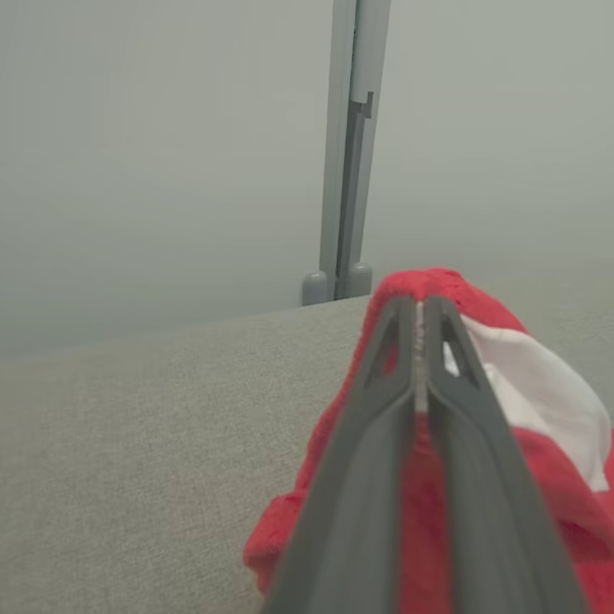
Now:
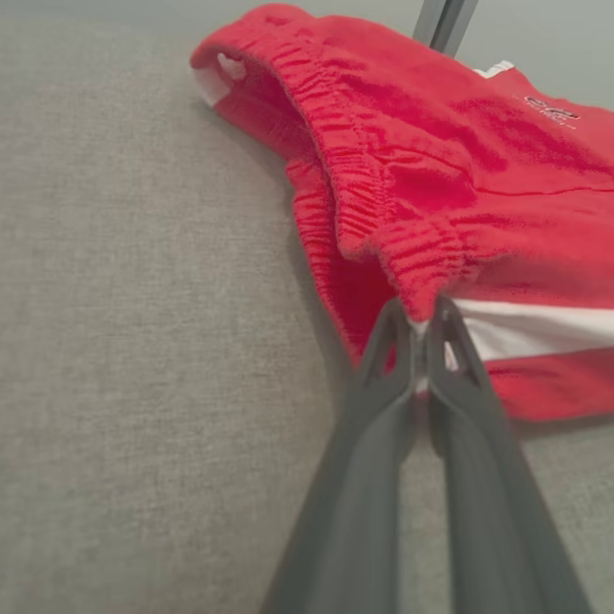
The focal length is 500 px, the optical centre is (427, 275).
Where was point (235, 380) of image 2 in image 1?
out of view
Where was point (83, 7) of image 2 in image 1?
[38, 313]
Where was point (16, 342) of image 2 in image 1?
out of view
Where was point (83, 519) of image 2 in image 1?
out of view
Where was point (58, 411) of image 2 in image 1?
out of view
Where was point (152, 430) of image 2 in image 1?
out of view
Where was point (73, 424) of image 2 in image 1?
out of view
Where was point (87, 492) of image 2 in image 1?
out of view
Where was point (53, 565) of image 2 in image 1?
out of view
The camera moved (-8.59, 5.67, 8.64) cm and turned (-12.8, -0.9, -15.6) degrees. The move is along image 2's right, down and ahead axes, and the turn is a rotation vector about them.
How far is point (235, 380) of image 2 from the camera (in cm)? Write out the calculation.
Match in image 1: out of view, so can't triangulate
Depth by eye ≈ 13.1 cm
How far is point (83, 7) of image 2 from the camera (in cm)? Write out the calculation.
Match in image 1: (38, 313)
Lens distortion: too large to triangulate
Depth by eye ≈ 46.2 cm
